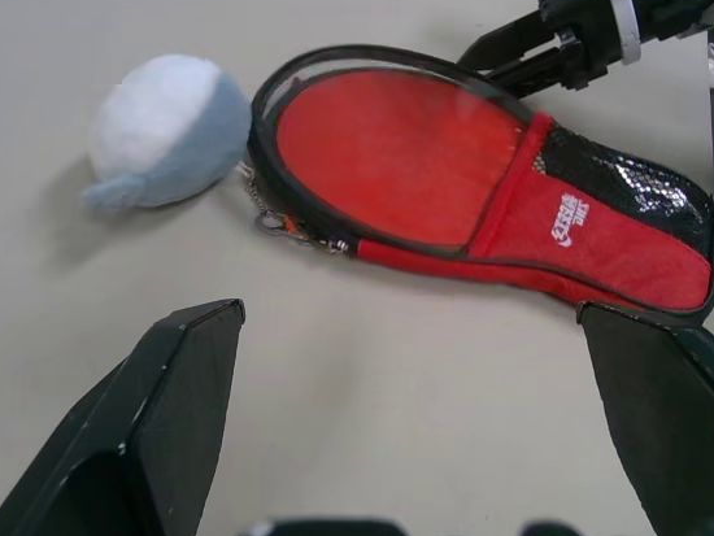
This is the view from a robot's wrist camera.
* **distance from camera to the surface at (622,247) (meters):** 0.260
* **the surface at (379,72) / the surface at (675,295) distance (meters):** 0.213
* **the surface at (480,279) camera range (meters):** 0.248
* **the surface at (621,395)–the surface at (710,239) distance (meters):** 0.239
